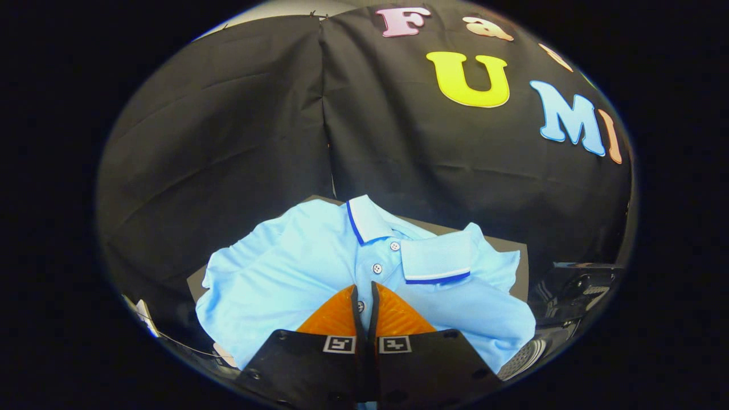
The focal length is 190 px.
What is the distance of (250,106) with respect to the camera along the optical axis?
456mm

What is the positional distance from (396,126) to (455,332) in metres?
0.737

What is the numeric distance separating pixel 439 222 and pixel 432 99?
1.946 ft

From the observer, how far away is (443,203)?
73.5 centimetres

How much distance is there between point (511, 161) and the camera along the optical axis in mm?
507

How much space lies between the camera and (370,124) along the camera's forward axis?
655 mm

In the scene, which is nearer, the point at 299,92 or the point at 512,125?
the point at 512,125

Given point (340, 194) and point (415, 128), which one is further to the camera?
point (340, 194)

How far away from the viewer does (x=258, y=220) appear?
0.639m

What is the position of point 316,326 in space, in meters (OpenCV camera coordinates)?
(-0.029, 0.072, 0.083)

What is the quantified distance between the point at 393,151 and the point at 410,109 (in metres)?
0.211

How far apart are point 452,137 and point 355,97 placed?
1.351ft

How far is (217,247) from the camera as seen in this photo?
0.550 m

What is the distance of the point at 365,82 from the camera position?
557 mm

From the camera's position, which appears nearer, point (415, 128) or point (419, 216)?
point (415, 128)

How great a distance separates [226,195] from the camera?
52.6 centimetres

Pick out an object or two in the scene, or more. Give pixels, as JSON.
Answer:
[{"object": "light blue polo shirt", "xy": [273, 273]}, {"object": "pale scrap", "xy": [147, 317]}, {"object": "perforated drum", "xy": [521, 359]}, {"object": "washing machine", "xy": [569, 302]}]

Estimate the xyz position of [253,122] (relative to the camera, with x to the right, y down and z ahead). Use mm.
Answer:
(-409, -368, 494)
